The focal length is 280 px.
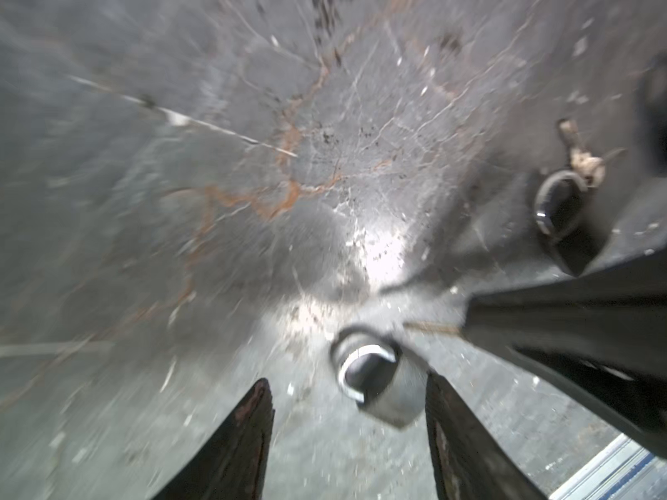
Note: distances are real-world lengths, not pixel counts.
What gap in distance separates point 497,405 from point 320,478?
4.30 inches

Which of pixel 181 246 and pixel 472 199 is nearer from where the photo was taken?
pixel 181 246

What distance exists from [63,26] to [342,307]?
11.4 centimetres

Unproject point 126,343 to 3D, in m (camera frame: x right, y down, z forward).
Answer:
(-0.072, 0.030, 0.104)

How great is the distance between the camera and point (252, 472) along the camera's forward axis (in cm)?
8.0

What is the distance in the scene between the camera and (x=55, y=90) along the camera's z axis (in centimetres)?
7.8

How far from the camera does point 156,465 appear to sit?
0.123 meters

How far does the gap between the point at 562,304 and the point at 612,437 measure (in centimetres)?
23.6

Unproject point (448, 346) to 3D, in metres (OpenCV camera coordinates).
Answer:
(0.059, 0.046, 0.141)

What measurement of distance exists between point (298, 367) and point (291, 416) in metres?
0.024

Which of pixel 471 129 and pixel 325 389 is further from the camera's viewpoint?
pixel 325 389

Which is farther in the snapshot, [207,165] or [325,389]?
[325,389]

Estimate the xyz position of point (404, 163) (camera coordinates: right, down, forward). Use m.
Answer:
(0.028, -0.031, 0.105)

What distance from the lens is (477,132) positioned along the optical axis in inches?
4.26

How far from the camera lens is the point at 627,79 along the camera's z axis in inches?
4.61

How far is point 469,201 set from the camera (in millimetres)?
118

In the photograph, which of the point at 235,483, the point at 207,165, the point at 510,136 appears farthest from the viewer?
the point at 510,136

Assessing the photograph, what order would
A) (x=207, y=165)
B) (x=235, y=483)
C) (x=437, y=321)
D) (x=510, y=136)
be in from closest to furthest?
(x=235, y=483) < (x=207, y=165) < (x=510, y=136) < (x=437, y=321)

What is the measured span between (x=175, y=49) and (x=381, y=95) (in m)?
0.064

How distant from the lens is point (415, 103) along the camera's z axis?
0.099 meters

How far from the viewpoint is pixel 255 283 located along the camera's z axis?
10.7cm

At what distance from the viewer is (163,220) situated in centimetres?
9.4

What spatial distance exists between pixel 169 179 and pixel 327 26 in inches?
2.64
